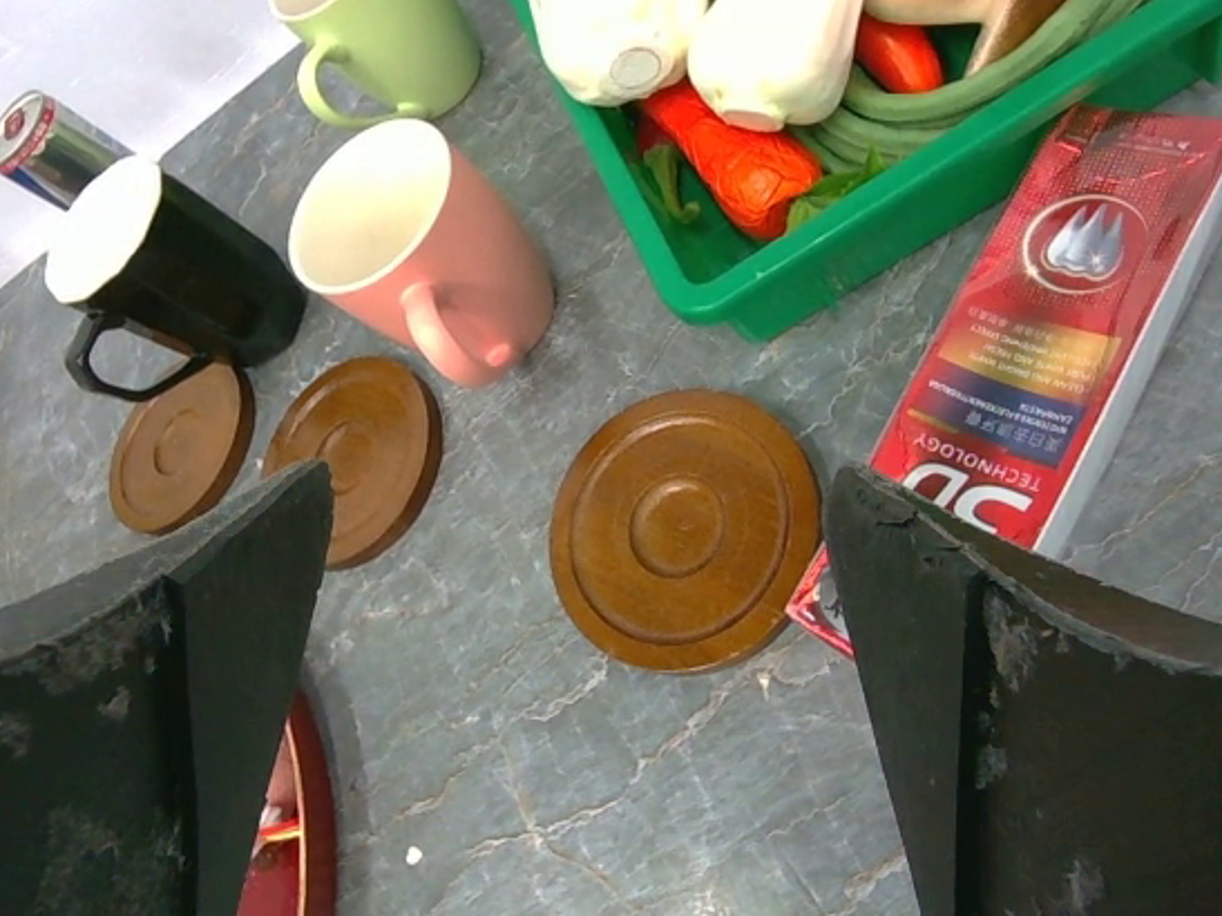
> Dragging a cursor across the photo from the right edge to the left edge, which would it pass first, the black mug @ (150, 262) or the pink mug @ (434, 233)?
the pink mug
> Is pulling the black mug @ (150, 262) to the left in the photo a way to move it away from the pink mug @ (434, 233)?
yes
